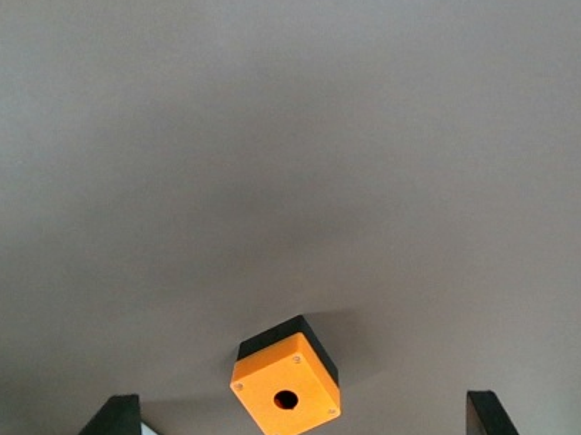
depth reading for the cabinet at x=287, y=391 - 52 centimeters
pixel x=309, y=64 distance from the cabinet at x=287, y=391 - 30 centimeters
pixel x=518, y=66 depth - 44 centimeters
estimated depth of pixel x=571, y=221 - 49 centimeters
pixel x=301, y=87 to pixel x=388, y=6 dist - 10 centimeters
pixel x=388, y=6 camera depth - 43 centimeters
